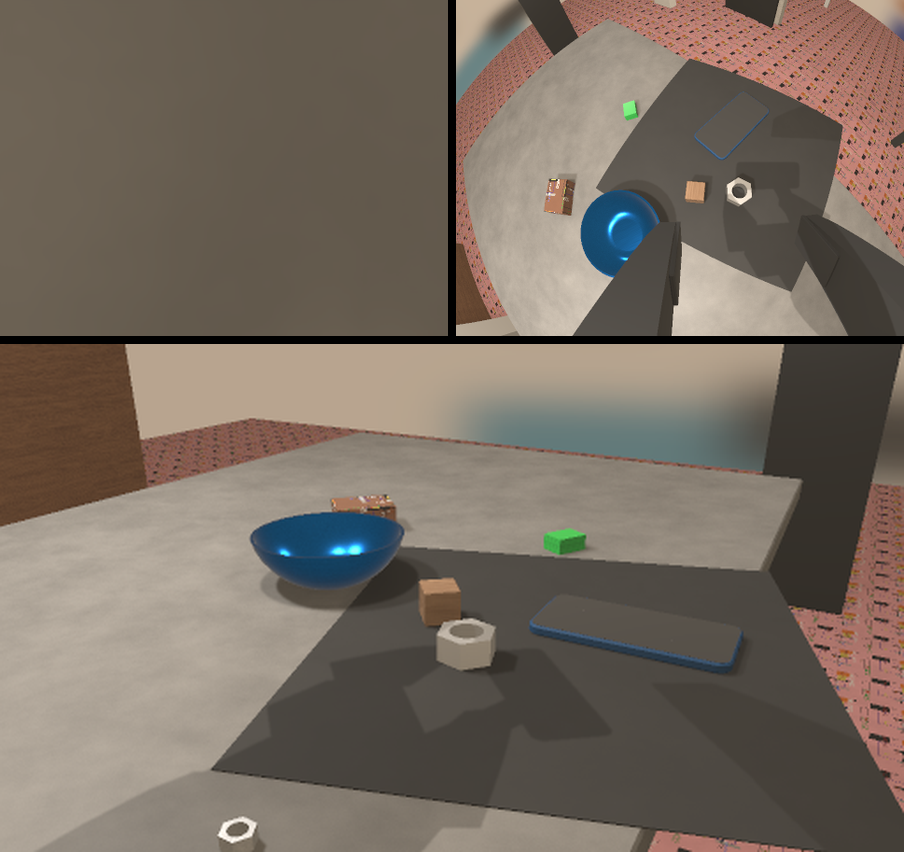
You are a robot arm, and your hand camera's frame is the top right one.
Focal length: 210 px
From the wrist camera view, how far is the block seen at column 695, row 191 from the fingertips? 8.7 in
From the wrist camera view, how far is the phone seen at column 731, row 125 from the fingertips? 11.9 in
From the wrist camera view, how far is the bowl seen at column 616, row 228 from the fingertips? 11.3 in
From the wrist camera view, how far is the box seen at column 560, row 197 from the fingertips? 13.9 in
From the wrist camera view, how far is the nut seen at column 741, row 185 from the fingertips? 9.5 in
